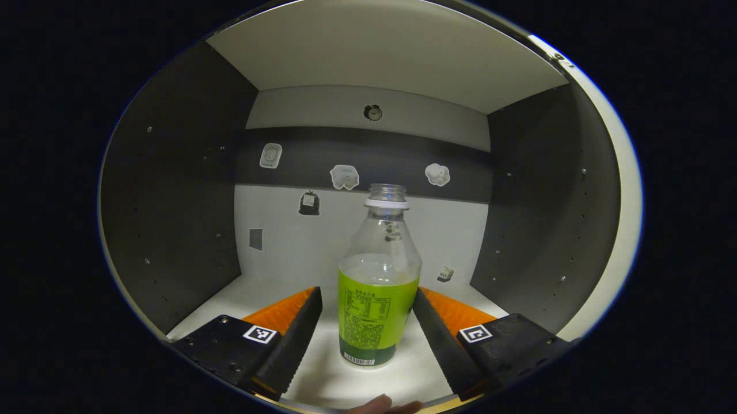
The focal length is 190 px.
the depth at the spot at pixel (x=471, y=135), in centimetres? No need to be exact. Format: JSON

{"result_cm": 30}

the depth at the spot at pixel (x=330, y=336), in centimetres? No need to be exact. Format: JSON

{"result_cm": 18}

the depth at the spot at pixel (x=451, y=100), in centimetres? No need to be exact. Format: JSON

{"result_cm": 28}

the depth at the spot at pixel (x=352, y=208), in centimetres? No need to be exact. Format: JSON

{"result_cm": 29}

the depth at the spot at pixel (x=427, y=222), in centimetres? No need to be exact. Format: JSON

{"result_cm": 31}

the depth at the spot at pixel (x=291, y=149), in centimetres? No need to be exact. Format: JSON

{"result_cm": 26}

